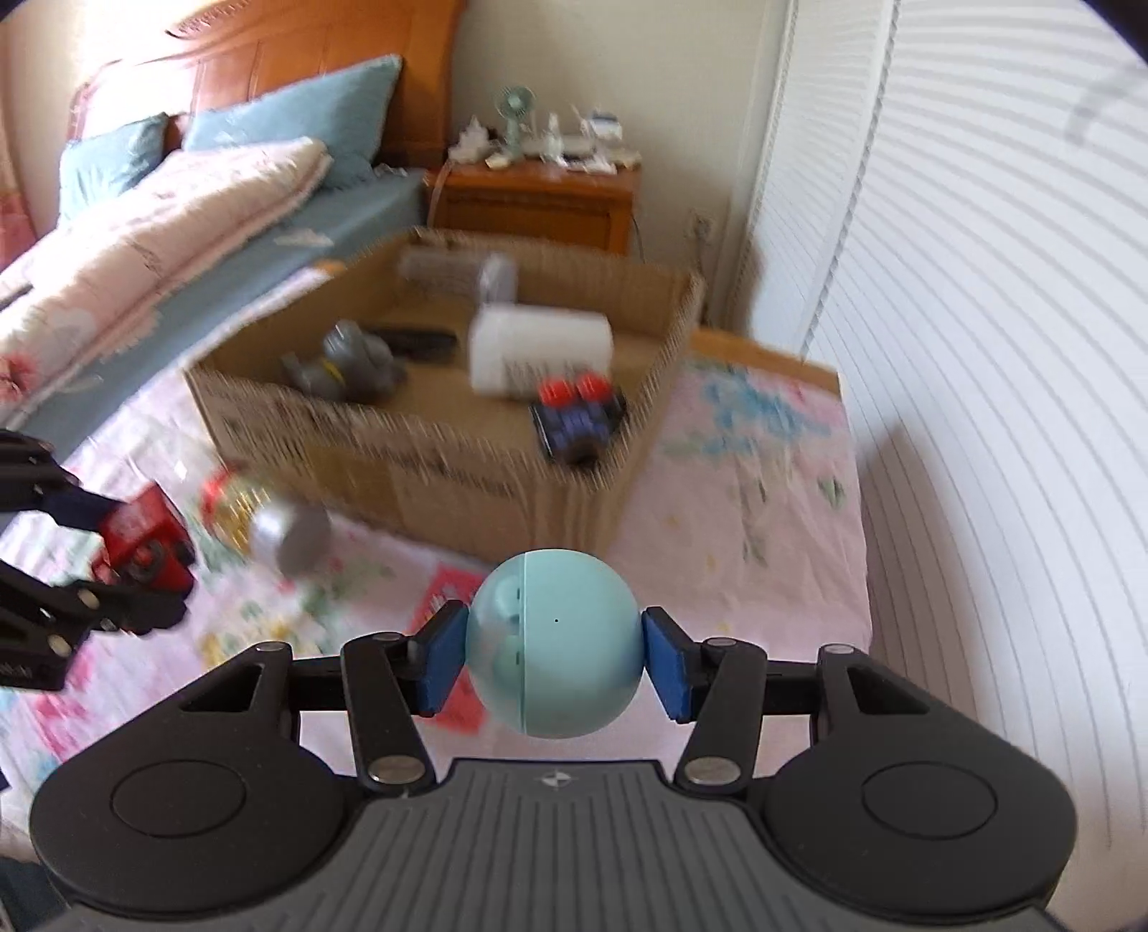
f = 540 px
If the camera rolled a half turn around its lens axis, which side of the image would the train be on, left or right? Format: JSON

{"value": "right"}

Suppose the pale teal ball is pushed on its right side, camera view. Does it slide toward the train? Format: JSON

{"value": "yes"}

